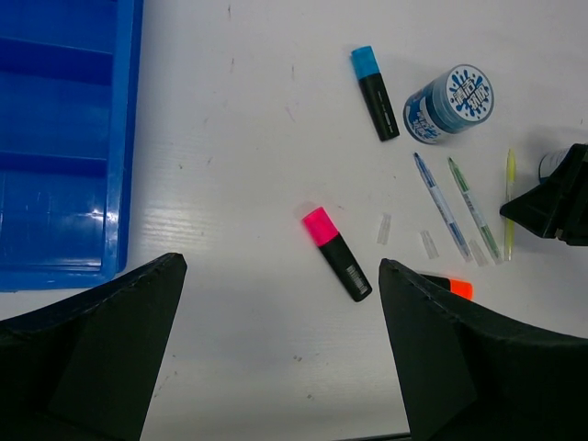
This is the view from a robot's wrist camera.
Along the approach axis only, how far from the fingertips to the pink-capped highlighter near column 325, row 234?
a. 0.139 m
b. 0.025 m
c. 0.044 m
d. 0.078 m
a. 0.139 m

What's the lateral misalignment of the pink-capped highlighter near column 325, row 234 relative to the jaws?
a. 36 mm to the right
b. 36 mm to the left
a. 36 mm to the right

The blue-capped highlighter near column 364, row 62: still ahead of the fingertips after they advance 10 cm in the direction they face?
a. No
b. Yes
b. Yes

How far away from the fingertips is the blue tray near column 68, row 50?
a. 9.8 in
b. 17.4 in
a. 9.8 in

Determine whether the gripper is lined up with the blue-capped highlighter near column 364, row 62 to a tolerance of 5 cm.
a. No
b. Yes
a. No

